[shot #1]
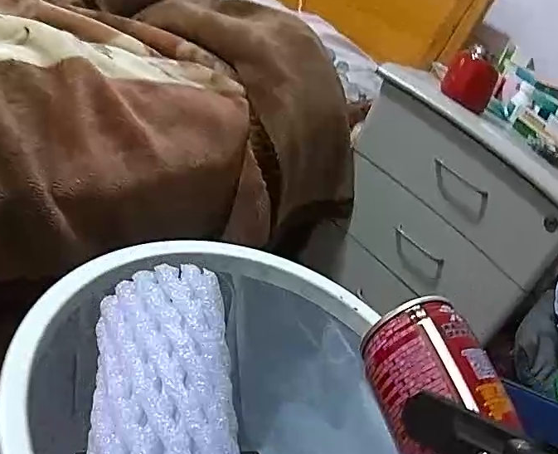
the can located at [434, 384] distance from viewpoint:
0.174 m
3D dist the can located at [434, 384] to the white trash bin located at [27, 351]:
0.167 m
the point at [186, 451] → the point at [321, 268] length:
0.875 m
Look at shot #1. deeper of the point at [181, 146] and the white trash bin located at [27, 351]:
the point at [181, 146]
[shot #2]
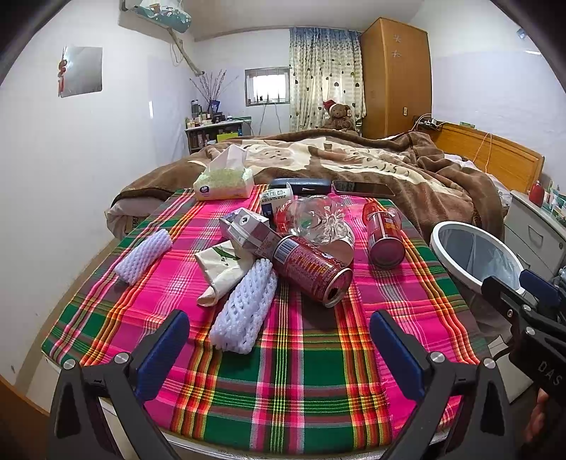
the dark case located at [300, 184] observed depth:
0.495 m
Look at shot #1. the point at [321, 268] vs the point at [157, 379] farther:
the point at [321, 268]
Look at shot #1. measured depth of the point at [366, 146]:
0.853 m
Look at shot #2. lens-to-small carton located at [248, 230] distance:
0.247 m
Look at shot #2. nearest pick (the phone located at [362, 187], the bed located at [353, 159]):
the phone
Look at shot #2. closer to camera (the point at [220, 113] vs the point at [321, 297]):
the point at [321, 297]
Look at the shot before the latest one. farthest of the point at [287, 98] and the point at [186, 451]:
the point at [287, 98]
